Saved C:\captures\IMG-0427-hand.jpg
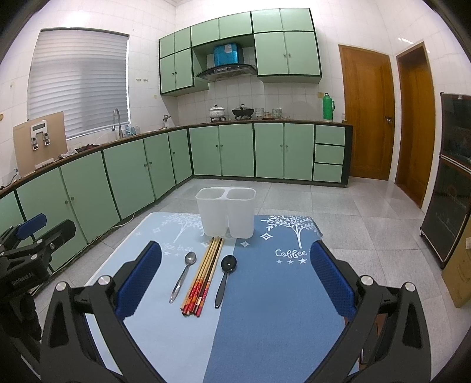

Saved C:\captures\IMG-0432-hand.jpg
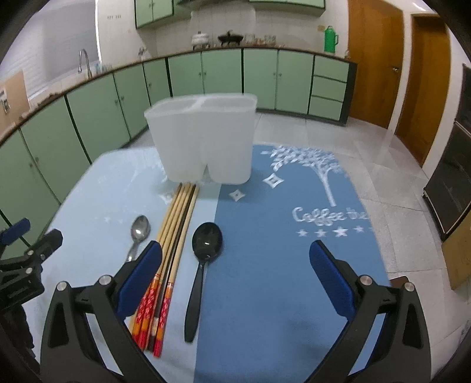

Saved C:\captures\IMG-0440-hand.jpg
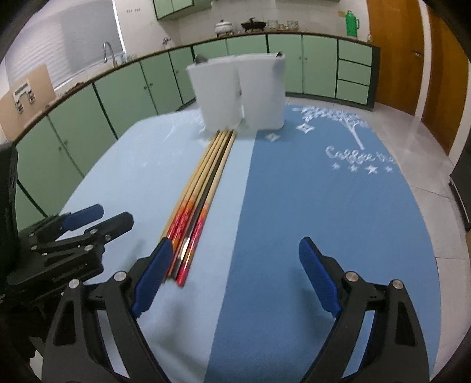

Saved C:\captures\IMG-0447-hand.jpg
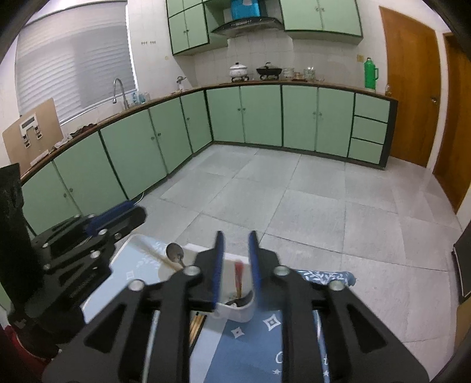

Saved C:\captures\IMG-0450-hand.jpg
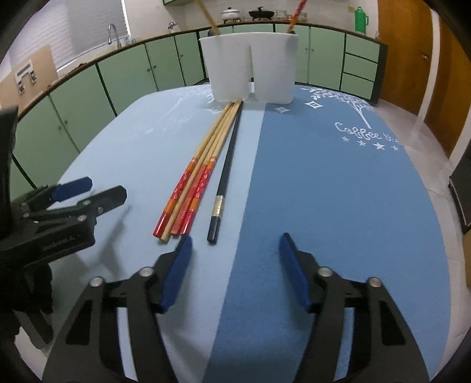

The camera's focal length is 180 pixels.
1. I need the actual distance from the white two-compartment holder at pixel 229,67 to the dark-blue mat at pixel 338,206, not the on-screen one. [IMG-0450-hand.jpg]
24.4 centimetres.
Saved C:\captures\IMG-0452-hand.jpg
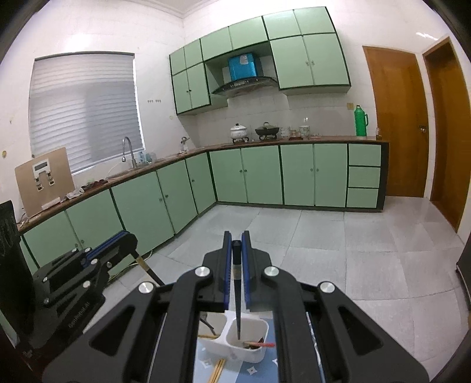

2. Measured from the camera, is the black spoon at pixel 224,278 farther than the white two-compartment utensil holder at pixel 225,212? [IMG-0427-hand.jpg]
No.
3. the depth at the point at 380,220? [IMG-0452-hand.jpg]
138.5 centimetres.
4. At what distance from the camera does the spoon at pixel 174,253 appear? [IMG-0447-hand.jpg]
26.3 centimetres.
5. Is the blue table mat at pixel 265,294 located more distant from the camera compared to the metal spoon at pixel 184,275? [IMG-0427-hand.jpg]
No.
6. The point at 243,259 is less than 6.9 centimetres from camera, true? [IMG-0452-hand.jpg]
No.
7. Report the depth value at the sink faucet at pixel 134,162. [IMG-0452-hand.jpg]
174.1 centimetres.
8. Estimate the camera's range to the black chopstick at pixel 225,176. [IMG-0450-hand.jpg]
16.5 centimetres.
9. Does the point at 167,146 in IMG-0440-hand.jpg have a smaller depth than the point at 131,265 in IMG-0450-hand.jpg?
No.
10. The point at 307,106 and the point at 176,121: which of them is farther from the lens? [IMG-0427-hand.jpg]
The point at 176,121.
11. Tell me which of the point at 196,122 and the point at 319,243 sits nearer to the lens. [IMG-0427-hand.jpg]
The point at 319,243.
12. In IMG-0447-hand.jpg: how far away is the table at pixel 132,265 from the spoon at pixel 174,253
22.2 centimetres.
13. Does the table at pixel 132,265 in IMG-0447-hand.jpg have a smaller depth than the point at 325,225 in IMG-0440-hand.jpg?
No.
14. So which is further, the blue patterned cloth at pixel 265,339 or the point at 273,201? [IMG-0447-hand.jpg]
The point at 273,201.
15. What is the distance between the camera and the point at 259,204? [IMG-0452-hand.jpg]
223.7 centimetres.
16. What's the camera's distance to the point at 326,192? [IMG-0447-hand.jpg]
130.5 centimetres.
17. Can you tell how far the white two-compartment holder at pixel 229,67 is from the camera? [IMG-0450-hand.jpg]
23.0 centimetres.
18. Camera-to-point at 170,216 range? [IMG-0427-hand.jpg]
60.6 centimetres.
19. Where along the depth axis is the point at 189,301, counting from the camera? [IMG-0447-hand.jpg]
6.7 centimetres.
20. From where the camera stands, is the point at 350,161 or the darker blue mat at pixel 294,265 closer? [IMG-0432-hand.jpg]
The darker blue mat at pixel 294,265.
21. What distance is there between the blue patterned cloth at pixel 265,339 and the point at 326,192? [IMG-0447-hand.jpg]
129.0 centimetres.
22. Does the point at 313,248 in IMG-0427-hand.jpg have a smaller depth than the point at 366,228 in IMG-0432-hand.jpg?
Yes.
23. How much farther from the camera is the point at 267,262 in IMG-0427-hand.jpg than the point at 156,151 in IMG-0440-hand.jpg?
10.5 centimetres.
